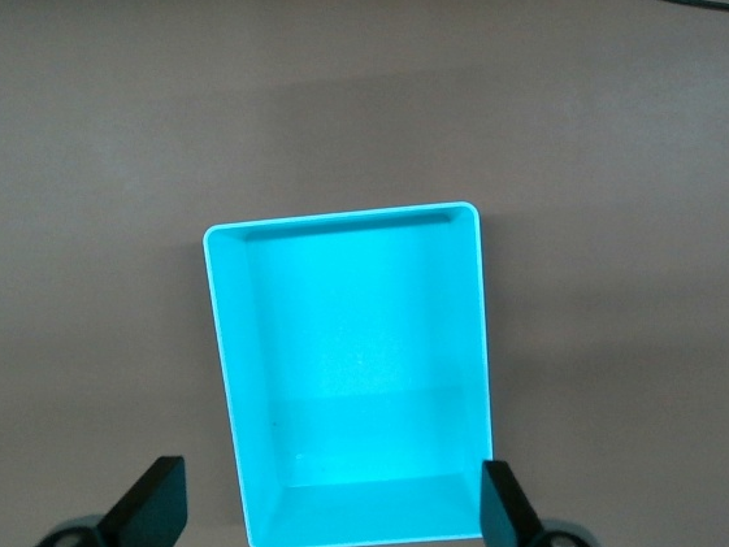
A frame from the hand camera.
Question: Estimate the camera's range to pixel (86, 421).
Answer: 0.549 m

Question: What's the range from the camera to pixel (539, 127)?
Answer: 0.500 m

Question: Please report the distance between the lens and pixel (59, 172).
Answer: 0.519 m

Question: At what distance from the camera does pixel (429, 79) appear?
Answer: 0.498 m

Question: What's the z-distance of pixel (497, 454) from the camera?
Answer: 0.539 m

